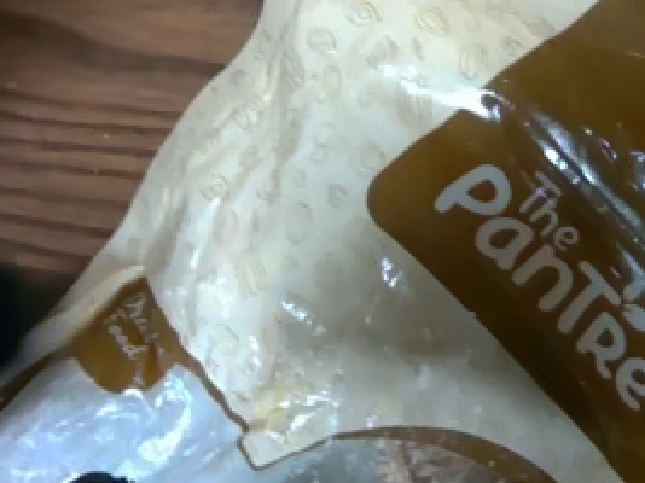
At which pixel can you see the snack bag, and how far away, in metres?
(602, 334), 0.127 metres

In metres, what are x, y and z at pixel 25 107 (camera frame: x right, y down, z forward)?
(-0.060, -0.028, 0.175)

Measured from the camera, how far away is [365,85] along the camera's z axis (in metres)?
0.140

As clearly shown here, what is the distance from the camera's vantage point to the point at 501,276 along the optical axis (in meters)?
0.132

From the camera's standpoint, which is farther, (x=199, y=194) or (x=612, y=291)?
(x=199, y=194)

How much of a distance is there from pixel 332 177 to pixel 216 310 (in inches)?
1.34

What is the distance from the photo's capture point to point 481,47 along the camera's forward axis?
13.6 centimetres

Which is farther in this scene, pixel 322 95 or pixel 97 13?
pixel 97 13

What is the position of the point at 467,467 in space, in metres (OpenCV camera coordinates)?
(0.026, 0.041, 0.140)

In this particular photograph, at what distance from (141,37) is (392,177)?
0.207ft

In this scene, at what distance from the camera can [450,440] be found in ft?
0.466

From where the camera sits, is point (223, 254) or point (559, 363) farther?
point (223, 254)

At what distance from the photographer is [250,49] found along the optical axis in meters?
0.158

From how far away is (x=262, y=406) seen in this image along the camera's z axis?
0.151 metres

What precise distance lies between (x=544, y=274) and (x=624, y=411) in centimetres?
2.7

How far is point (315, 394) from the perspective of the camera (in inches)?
5.85

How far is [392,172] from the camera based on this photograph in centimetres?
13.7

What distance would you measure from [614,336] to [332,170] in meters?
0.058
